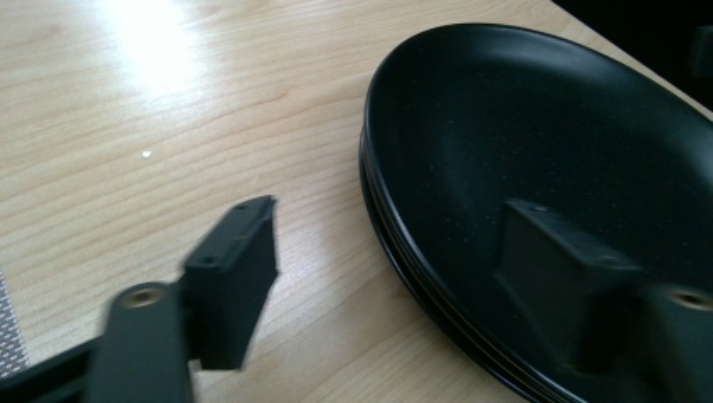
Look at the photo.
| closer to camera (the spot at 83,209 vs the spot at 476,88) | spot at 83,209 |
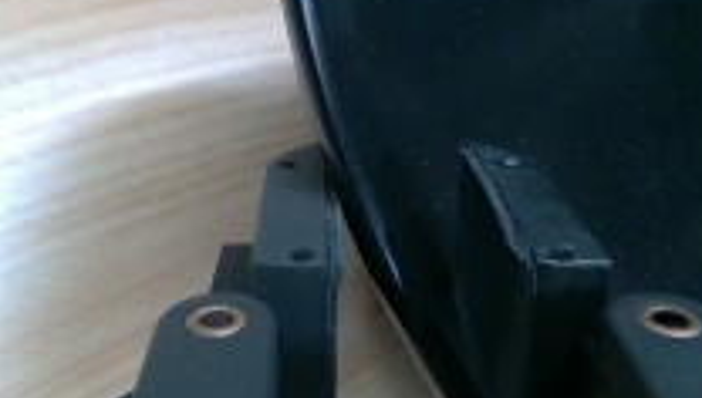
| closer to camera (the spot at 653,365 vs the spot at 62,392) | spot at 653,365 |
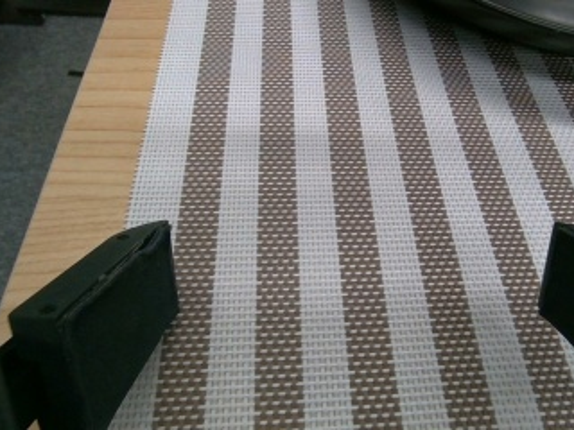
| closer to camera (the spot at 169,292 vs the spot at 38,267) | spot at 169,292 |
